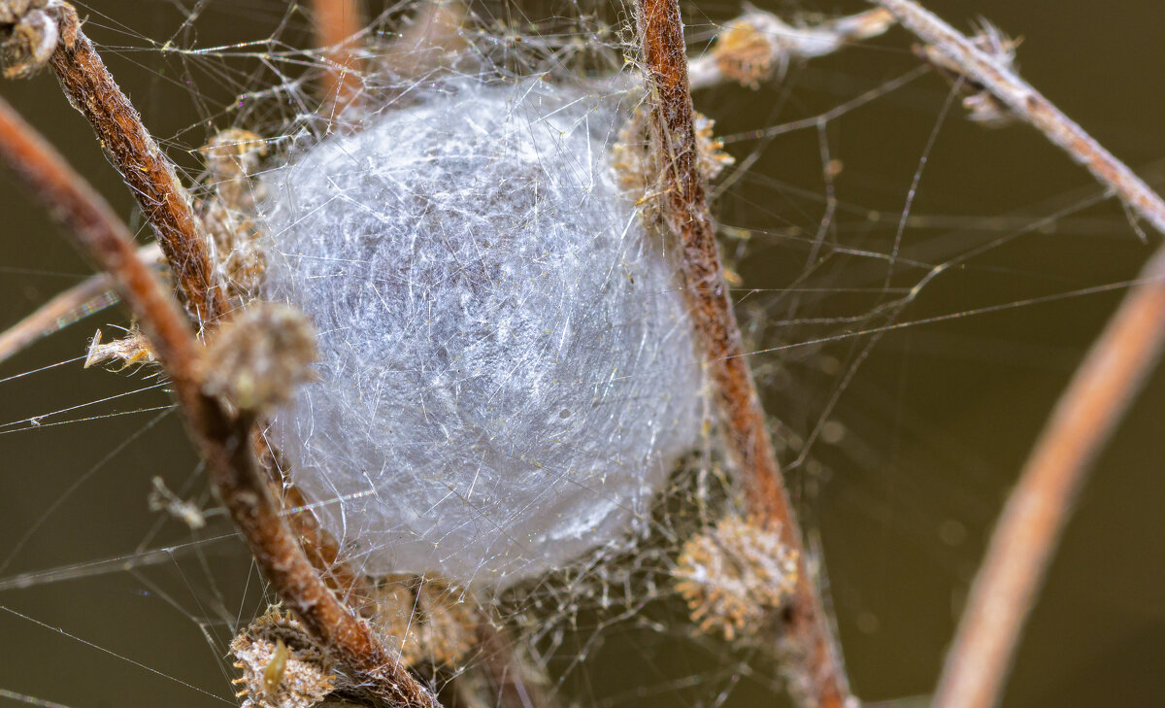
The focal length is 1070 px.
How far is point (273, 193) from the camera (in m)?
0.044
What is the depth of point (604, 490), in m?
0.046
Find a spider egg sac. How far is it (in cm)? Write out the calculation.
Pixel: (479, 337)
Edge pixels: (444, 88), (514, 581)
Apparent span = √((514 - 444)² + (581 - 88)²) = 498 px
True span ≈ 2.0 cm
Distance = focal length × true span / apparent span = 1070 × 2.0 / 498 = 4.3 cm
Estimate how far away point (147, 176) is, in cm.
3.4
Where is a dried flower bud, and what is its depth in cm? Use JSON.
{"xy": [735, 574], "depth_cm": 4.3}
